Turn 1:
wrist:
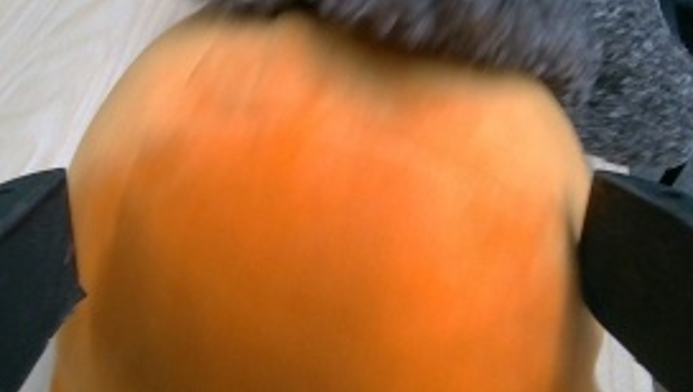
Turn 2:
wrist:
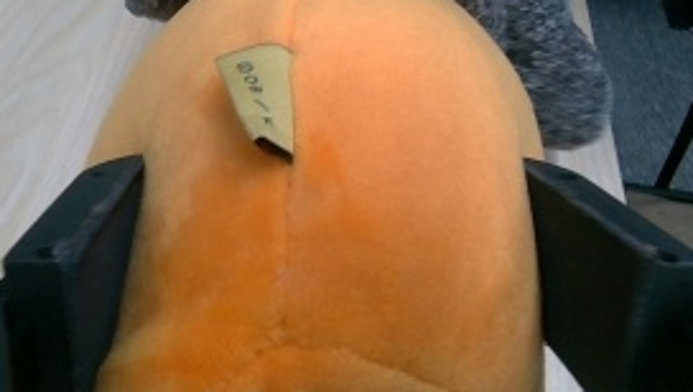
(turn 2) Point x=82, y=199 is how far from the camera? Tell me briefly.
Looks like 0.072 m.
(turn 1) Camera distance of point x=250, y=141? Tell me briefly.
It's about 0.086 m away.
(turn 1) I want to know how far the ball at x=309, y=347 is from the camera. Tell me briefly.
It's about 0.085 m away.
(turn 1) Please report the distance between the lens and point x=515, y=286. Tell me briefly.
Roughly 0.092 m.
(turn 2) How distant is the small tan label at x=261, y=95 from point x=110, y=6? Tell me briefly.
Close to 0.234 m.
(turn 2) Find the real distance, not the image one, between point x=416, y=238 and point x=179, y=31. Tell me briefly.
That's roughly 0.055 m.
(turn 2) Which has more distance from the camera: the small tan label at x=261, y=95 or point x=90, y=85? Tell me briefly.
Point x=90, y=85.
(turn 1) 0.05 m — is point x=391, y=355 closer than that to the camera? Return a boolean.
False
